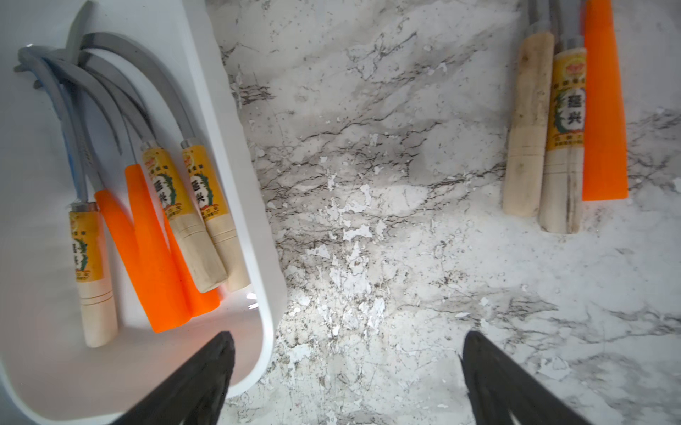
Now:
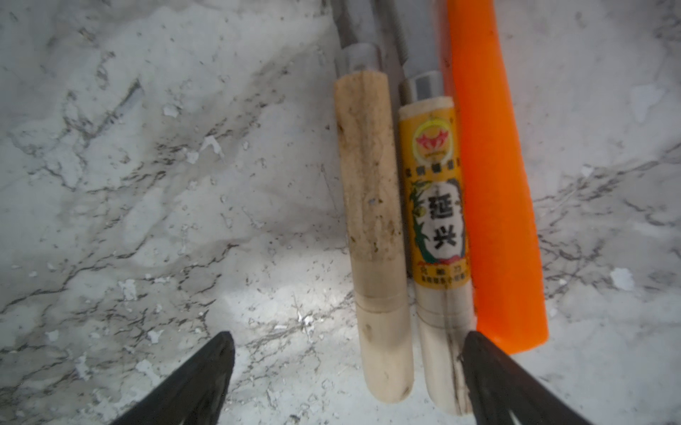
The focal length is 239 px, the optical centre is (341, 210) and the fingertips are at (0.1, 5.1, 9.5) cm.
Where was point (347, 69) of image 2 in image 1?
[534, 32]
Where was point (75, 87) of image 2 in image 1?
[385, 31]
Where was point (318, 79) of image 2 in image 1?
[507, 41]
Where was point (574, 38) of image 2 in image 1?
[655, 36]
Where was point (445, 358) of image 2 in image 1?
[563, 191]
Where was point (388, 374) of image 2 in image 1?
[528, 194]
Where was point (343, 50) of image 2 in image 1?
[531, 24]
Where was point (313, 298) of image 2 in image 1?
[475, 163]
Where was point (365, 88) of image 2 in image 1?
[545, 39]
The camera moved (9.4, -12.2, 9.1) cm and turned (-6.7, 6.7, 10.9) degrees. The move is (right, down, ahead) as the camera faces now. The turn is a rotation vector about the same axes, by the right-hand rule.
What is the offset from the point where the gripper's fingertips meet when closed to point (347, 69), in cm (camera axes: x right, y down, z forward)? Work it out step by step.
In image 1: (534, 32)
Lens distortion: small
Without the rotation = (534, 32) rotated by (6.7, -6.7, -10.9) degrees = (470, -32)
Parallax in x = 470 - 347 = 123 px
Pixels from centre = 470 - 341 = 129 px
Depth = (focal length * move right - pixels from centre * move ahead) / parallax = (239 * 9.4 - 129 * 9.1) / 123 = (2246.6 - 1173.9) / 123 = 1072.7 / 123 = 8.7 cm
Right of the camera ≈ 0.2 cm
Down from the camera ≈ -4.8 cm
From the fingertips = (right, down, depth) - fingertips = (0.2, -4.8, 8.7) - (0.1, 5.1, 9.5) = (0.1, -9.9, -0.8) cm
Between the fingers? no
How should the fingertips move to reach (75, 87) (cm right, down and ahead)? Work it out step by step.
In image 1: (385, 31)
Lens distortion: small
Without the rotation = (385, 31) rotated by (6.7, -6.7, -10.9) degrees = (319, -19)
Parallax in x = 319 - 75 = 244 px
Pixels from centre = 319 - 341 = -22 px
Depth = (focal length * move right - pixels from centre * move ahead) / parallax = (239 * 9.4 - (-22) * 9.1) / 244 = (2246.6 - (-200.2)) / 244 = 2446.8 / 244 = 10.0 cm
Right of the camera ≈ -11.2 cm
Down from the camera ≈ -4.8 cm
From the fingertips = (right, down, depth) - fingertips = (-11.2, -4.8, 10.0) - (0.1, 5.1, 9.5) = (-11.3, -9.9, 0.5) cm
Between the fingers? no
